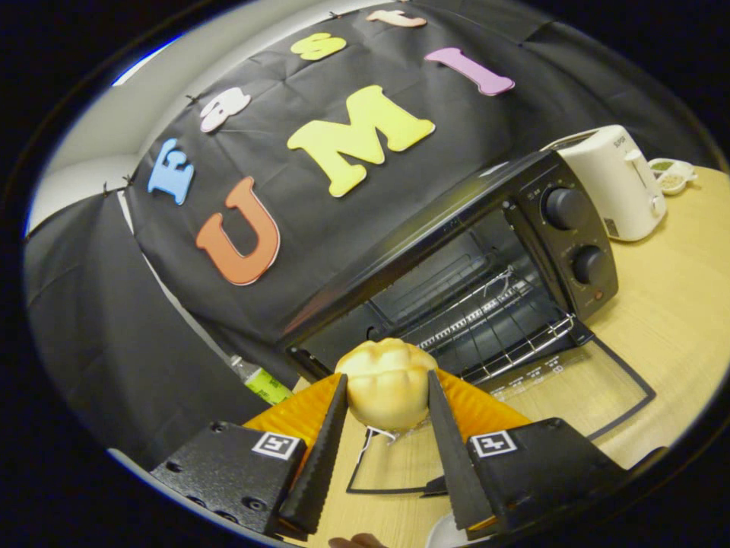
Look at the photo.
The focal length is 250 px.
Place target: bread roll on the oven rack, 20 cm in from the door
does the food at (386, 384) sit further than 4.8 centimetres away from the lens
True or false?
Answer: True.
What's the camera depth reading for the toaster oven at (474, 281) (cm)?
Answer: Around 35.8 centimetres.
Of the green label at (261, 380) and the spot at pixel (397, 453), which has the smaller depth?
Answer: The spot at pixel (397, 453).
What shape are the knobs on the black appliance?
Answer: The knobs are round.
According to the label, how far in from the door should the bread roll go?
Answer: 20 cm
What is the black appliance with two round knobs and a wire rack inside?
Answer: It is a toaster oven.
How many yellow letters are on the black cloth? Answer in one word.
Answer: Two
